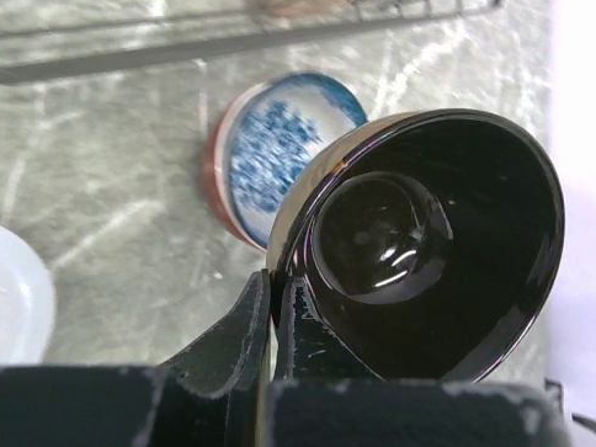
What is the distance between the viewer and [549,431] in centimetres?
3.2

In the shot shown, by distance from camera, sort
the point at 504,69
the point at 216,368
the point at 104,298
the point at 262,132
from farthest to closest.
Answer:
the point at 504,69, the point at 262,132, the point at 104,298, the point at 216,368

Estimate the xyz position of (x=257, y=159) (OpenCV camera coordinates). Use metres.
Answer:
(-0.028, -0.045, 0.343)

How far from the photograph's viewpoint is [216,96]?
0.360 metres

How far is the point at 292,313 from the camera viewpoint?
0.353 ft

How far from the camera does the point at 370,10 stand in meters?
0.464

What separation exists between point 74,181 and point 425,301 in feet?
0.724

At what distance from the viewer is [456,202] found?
8.09 inches

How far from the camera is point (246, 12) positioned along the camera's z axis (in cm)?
37.3

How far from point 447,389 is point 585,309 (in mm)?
858

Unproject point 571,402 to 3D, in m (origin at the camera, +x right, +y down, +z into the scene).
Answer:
(0.451, 0.294, 0.779)

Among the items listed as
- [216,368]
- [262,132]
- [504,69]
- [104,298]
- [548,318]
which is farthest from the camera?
[548,318]

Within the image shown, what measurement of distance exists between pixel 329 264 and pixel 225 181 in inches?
4.15

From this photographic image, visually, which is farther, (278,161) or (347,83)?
(347,83)

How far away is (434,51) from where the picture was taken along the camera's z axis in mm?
535

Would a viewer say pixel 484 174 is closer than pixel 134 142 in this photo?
Yes

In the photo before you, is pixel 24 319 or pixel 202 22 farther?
pixel 202 22

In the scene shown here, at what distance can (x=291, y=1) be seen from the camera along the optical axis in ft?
1.224

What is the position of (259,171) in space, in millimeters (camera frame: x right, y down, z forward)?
(-28, -37, 345)

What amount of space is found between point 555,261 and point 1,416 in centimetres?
18.8

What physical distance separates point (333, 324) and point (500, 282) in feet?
0.234

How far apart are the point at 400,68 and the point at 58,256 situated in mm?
371

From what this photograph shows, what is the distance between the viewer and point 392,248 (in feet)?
0.702
